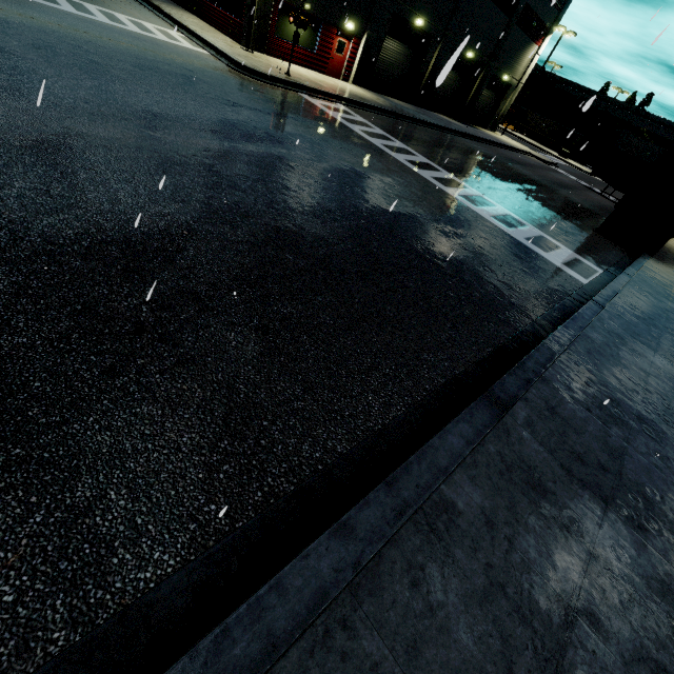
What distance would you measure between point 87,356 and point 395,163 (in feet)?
39.7

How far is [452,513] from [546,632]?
924 millimetres

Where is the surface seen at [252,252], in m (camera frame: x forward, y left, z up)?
(5.02, 1.26, 1.26)

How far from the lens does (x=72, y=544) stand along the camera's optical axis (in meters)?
2.08

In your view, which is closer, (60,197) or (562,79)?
(60,197)

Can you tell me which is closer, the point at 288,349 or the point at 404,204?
the point at 288,349

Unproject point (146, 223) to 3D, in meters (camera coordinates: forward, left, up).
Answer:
(4.62, 2.61, 1.55)

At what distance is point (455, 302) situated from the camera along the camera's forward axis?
6.13m

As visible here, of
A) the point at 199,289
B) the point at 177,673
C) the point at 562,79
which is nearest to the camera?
the point at 177,673

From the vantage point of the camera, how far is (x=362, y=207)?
7922 millimetres

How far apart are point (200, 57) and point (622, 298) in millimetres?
17398

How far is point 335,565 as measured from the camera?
2230 millimetres

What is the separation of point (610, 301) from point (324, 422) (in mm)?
8879

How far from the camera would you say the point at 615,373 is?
226 inches

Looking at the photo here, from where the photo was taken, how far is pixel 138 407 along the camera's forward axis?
281 cm

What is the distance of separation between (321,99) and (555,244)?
41.9 feet

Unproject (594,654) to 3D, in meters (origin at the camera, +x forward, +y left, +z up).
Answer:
(2.42, -1.85, -2.28)

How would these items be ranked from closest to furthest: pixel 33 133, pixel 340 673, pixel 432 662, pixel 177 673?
pixel 177 673
pixel 340 673
pixel 432 662
pixel 33 133

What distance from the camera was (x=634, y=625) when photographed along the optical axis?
268cm

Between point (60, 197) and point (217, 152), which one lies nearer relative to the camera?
point (60, 197)

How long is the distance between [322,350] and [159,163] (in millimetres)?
4806

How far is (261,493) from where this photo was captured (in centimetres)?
267

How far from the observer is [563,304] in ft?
25.5
